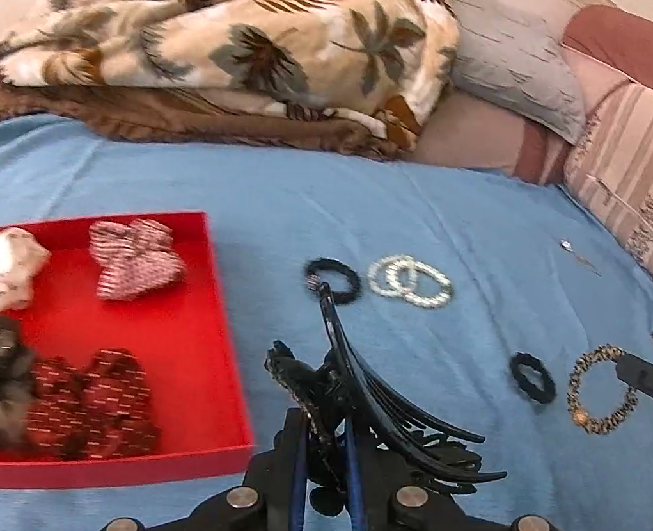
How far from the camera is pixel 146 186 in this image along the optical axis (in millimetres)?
437

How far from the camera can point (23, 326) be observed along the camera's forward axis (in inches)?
9.50

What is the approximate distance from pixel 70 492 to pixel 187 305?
0.173m

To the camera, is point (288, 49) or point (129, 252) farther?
point (288, 49)

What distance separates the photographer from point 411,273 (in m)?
0.403

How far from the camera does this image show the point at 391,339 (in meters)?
0.328

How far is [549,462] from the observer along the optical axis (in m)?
0.250

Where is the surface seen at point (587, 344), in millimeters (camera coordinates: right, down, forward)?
(306, 82, 380)

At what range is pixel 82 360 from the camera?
0.237 m

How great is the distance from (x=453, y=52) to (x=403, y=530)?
652mm

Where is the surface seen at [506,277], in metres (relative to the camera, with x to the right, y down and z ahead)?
(0.222, 0.010, 0.449)

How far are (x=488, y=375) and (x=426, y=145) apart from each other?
49.6 cm

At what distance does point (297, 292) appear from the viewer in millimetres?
349

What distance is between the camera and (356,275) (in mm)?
376

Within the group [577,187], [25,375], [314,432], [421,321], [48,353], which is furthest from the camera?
[577,187]

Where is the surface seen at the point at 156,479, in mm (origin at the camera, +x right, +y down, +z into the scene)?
(-97, 117, 183)

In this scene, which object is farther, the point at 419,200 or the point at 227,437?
the point at 419,200

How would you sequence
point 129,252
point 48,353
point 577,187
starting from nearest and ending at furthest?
1. point 48,353
2. point 129,252
3. point 577,187

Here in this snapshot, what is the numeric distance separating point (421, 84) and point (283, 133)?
23.7cm

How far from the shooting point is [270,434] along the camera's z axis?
0.234 meters

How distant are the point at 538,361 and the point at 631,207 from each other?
0.514 metres

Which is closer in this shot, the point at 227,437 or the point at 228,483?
the point at 228,483

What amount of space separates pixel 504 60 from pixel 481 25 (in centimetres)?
9.7
